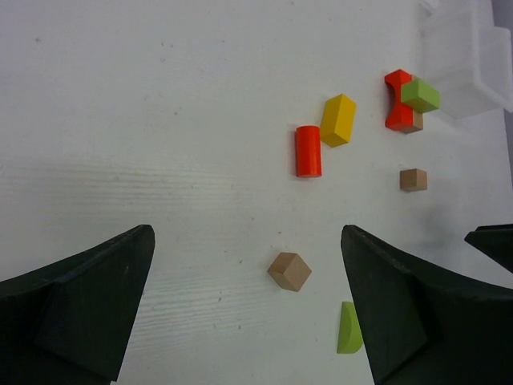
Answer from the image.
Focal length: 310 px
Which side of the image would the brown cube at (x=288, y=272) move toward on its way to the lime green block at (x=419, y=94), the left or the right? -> Right.
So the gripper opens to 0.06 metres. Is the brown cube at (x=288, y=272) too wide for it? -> No.
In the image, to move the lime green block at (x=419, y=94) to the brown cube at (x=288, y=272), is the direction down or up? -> Down.
